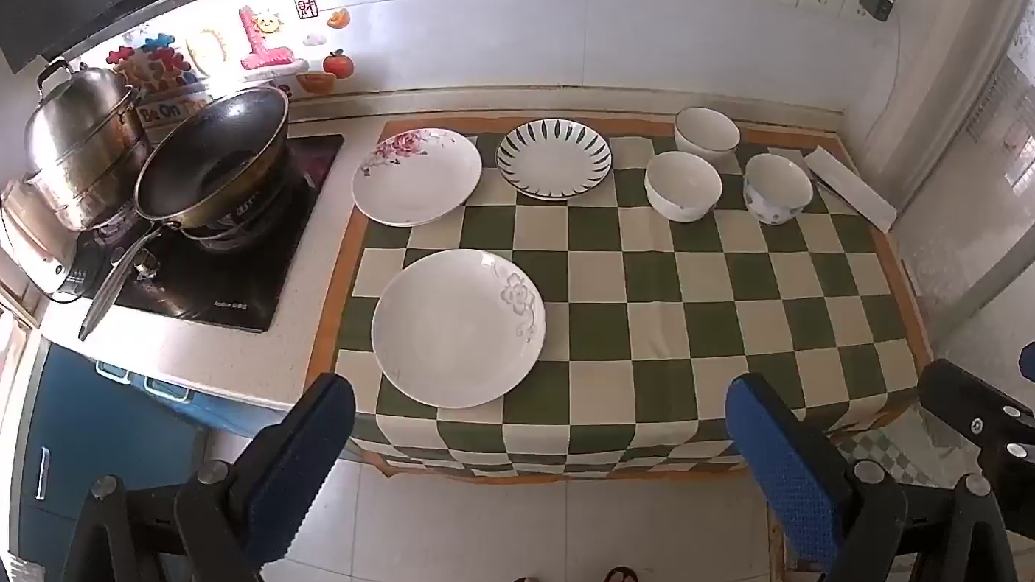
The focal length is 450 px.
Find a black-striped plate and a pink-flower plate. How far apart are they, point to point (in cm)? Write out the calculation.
Black-striped plate: at (554, 158), depth ≈ 74.9 cm
Pink-flower plate: at (418, 176), depth ≈ 72.4 cm
Offset across the image ≈ 22.8 cm
Depth offset = 74.9 − 72.4 = 2.5 cm
Straight-line distance = √(offset across the image² + depth offset²) = √(22.8² + 2.5²) = 22.9 cm
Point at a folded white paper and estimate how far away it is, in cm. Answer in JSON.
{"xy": [851, 189], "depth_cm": 70.5}
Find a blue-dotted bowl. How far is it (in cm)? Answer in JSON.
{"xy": [777, 187], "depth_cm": 68.8}
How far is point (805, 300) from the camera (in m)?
0.60
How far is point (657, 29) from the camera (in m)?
0.69
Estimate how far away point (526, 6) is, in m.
0.66
